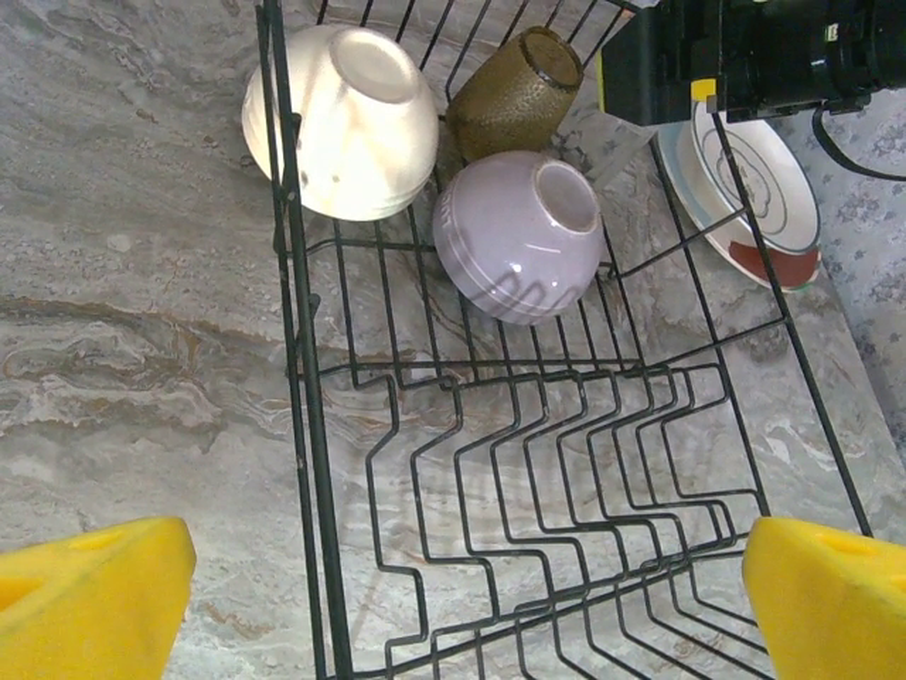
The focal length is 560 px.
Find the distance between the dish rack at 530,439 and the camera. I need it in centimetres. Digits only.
37.0
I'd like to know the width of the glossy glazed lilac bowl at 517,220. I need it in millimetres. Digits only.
106
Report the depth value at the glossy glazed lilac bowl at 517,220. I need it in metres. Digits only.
0.315
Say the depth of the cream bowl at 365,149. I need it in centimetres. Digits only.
29.0
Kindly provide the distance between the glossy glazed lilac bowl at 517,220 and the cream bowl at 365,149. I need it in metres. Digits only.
0.091
